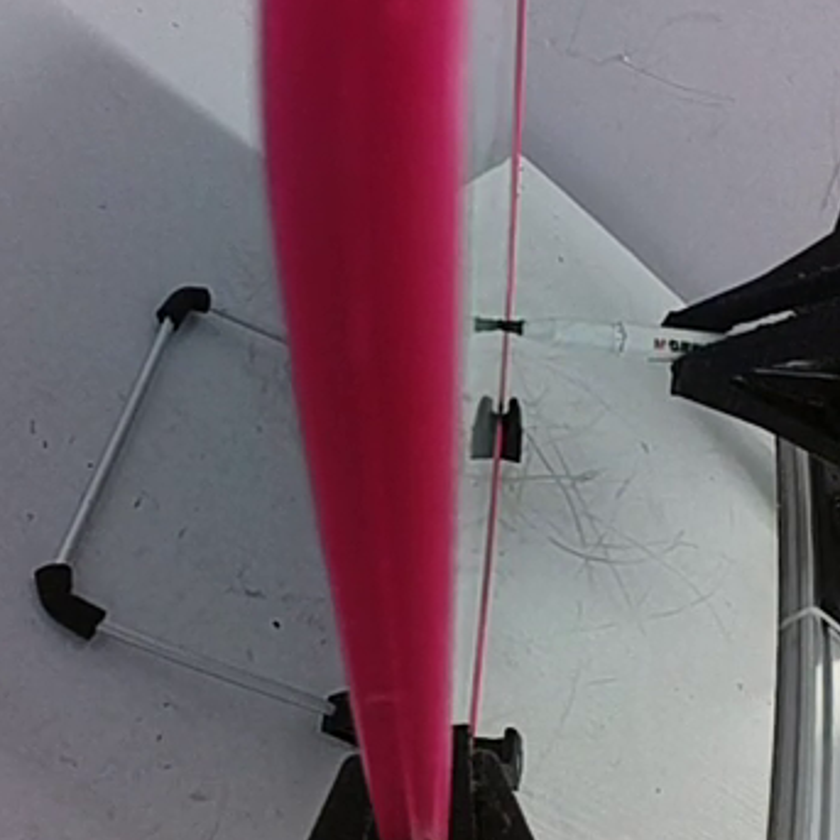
am i left of the marker seen at (662, 346)
Return a boolean.
Answer:
true
How far in the gripper's pointing direction does the marker seen at (662, 346) lie beyond the fingertips, in m? Roughly is fine.
Answer:
~0.15 meters
For the fingertips to meet the pink strip seen at (380, 493), what sideways, vertical and forward/back shift is required, in m? Roughly is fine.
Answer:
left: 0.00 meters, up: 0.06 meters and back: 0.03 meters
